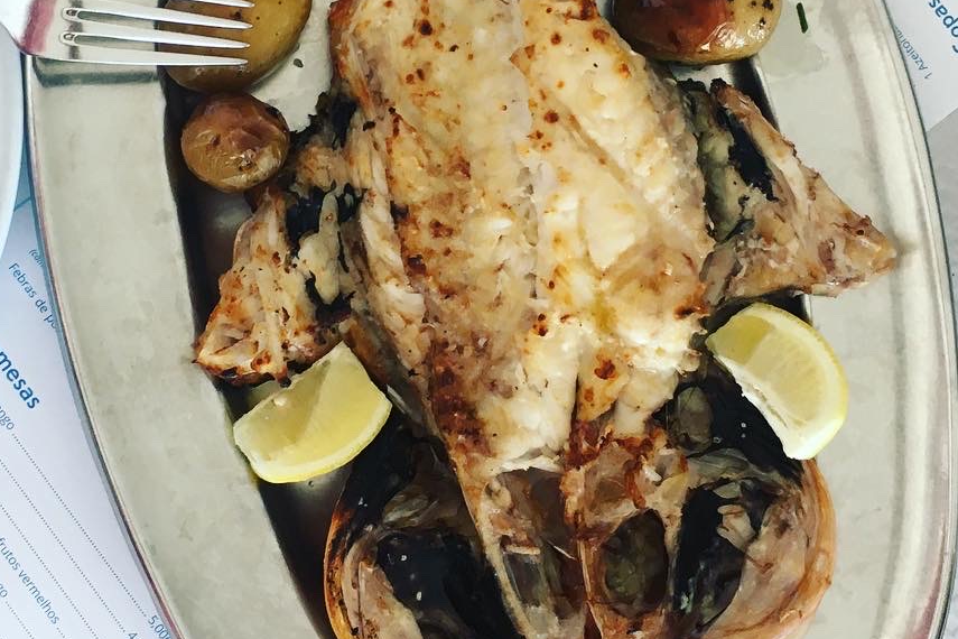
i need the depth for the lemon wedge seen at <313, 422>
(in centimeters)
Approx. 58.1 cm

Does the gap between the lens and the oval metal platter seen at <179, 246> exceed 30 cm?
Yes

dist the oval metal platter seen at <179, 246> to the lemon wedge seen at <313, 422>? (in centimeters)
Approx. 7.2 cm

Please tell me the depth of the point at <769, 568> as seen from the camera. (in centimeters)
Approx. 55.7 cm

